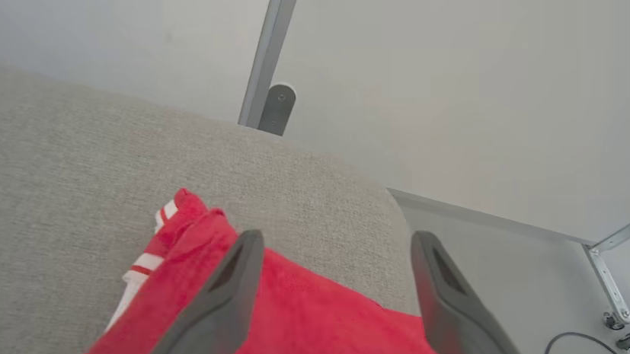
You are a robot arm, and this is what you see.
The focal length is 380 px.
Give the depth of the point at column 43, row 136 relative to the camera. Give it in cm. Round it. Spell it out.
Twenty-seven centimetres
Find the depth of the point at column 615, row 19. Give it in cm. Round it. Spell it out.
Fifty-one centimetres
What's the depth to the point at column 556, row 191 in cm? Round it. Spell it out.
Seventy-five centimetres
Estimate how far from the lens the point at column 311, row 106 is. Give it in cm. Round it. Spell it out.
Sixty centimetres
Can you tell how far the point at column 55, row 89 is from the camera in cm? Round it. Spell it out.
Thirty-one centimetres
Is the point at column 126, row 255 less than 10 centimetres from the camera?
No
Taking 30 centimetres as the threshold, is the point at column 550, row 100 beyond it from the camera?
Yes
